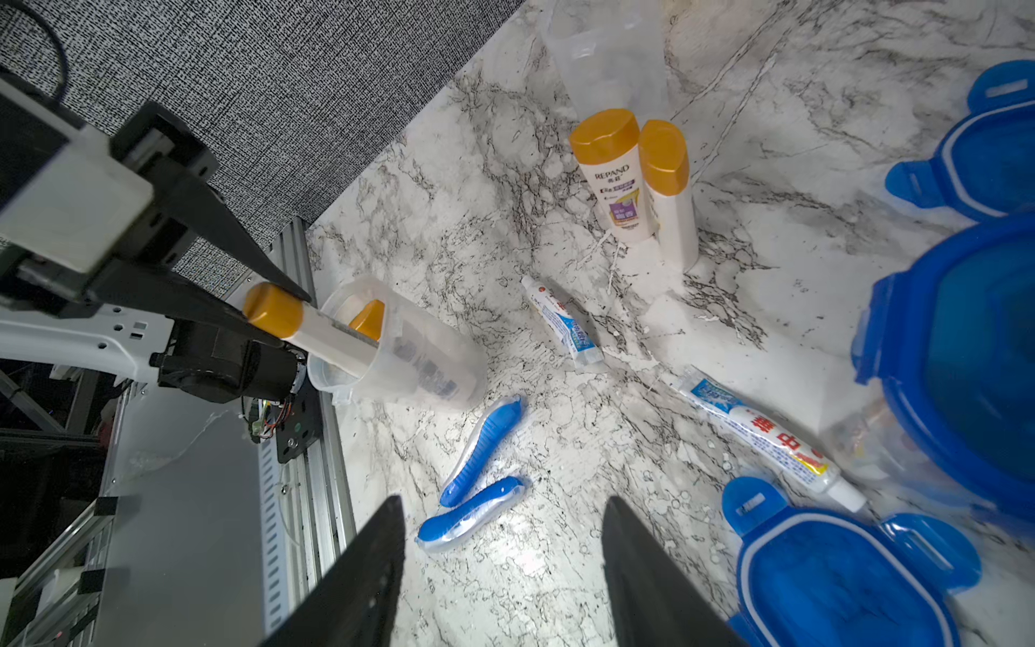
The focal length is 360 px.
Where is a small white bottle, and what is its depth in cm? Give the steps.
Pixel: (336, 342)
Edge pixels: (299, 347), (319, 312)
Size in pixels = √((319 - 299)² + (347 - 312)²) = 40 px
Real size ≈ 2.3 cm
Distance from the camera = focal length · real size / size in pixels = 360 · 2.3 / 40 = 20.7 cm
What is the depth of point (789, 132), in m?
0.290
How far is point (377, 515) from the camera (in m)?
0.085
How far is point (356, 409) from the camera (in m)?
0.422
